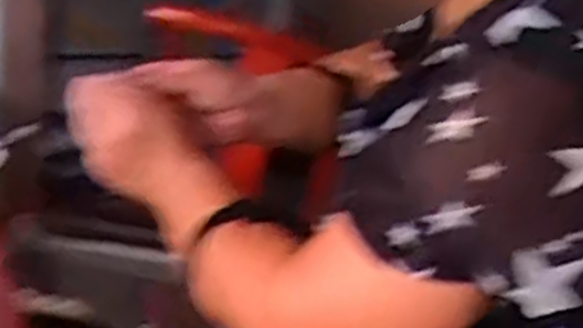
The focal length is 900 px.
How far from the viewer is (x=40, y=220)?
1244 millimetres

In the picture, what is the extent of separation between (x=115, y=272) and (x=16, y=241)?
146mm

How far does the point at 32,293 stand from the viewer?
1109mm

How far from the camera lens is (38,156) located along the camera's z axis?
142.4 cm

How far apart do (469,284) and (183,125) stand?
314mm

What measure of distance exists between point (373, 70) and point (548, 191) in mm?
377

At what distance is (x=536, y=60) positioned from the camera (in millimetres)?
533

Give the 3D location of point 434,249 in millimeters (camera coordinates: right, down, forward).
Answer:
(87, 52, 558)

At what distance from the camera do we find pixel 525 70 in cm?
53.3

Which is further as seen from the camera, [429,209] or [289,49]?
[289,49]

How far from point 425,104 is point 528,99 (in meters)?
0.064

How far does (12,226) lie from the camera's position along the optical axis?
129.1 centimetres

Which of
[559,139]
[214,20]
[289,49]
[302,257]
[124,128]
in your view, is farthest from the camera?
[214,20]

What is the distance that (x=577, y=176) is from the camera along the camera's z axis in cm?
54.4

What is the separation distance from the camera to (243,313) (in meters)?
0.616

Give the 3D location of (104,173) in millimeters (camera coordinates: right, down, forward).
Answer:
(-163, 8, 780)

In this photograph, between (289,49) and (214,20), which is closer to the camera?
(289,49)

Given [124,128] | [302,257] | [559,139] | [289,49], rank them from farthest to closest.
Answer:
[289,49], [124,128], [302,257], [559,139]

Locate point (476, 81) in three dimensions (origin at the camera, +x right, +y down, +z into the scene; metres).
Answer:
(0.109, -0.048, 0.543)

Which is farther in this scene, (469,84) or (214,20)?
(214,20)

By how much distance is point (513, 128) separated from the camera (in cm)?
54.1

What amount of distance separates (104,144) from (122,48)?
1.581 metres

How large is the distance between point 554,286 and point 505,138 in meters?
0.098
